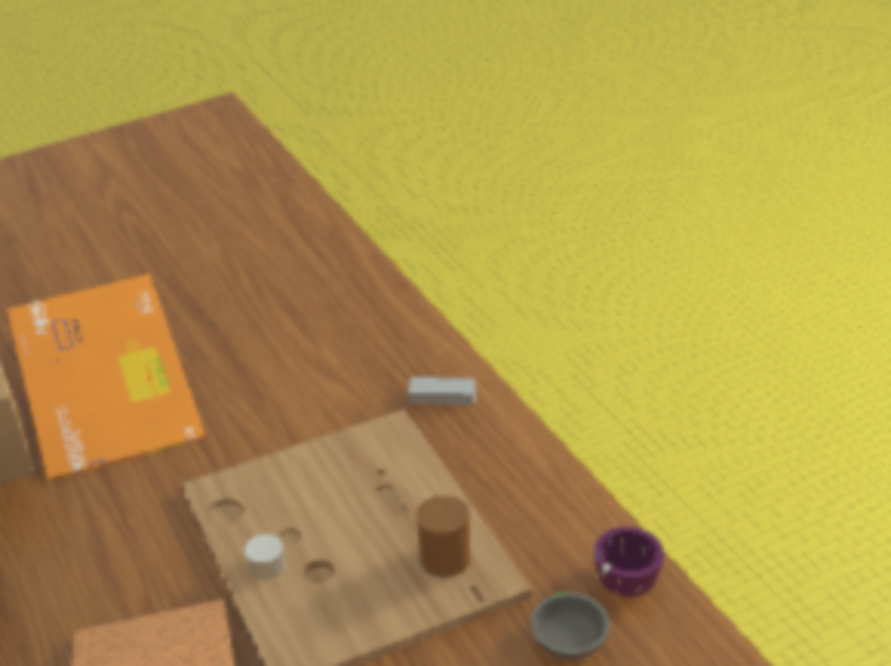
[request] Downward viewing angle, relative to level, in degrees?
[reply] 37
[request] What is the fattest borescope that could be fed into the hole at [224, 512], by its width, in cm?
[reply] 3.0
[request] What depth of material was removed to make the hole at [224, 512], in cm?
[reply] 0.6
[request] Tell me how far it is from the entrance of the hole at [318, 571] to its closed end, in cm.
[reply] 0.8
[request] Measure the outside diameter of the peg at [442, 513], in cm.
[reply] 3.6
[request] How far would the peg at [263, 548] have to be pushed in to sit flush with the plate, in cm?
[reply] 1.8
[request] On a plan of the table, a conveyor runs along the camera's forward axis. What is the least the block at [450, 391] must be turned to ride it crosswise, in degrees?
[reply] 5
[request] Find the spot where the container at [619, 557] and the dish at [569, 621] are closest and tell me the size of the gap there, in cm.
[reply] 2.2
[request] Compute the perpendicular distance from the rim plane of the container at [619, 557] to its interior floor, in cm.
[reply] 2.1
